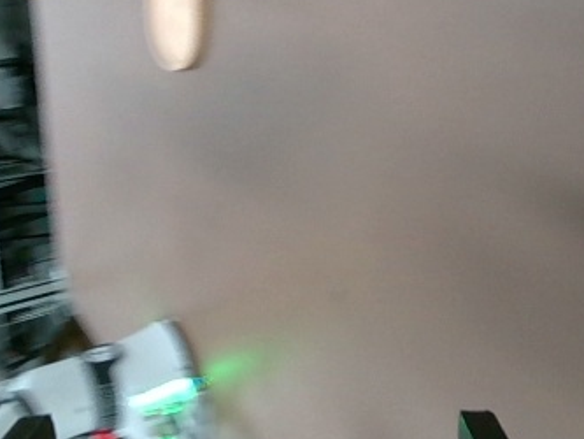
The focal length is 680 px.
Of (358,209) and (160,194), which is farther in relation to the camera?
(160,194)

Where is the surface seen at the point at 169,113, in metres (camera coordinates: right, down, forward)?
(-0.151, -0.131, 0.831)

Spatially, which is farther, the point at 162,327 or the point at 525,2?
the point at 162,327

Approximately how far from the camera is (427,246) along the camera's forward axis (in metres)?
0.497

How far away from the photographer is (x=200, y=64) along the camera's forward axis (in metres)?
0.741

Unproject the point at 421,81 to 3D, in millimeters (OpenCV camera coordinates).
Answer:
(89, -95, 461)

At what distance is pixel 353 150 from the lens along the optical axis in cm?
55.1

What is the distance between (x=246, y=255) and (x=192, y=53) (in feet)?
0.758

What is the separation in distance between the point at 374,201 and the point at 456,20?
16.8 cm

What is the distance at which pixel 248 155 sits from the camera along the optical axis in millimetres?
704

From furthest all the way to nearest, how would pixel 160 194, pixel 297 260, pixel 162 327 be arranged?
pixel 162 327 → pixel 160 194 → pixel 297 260

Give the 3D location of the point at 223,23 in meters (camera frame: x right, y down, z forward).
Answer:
(-0.070, -0.200, 0.684)

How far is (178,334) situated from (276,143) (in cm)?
37.5

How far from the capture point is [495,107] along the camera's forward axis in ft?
1.346

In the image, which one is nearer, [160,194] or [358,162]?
[358,162]

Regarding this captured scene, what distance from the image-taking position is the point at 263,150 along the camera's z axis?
2.214 feet

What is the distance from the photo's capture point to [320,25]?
54.8 centimetres

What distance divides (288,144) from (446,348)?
0.242m

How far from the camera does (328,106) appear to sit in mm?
566

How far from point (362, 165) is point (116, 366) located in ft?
1.972

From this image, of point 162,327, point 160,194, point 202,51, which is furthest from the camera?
point 162,327

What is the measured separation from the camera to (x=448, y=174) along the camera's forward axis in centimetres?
46.0

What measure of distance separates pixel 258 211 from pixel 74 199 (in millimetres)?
598
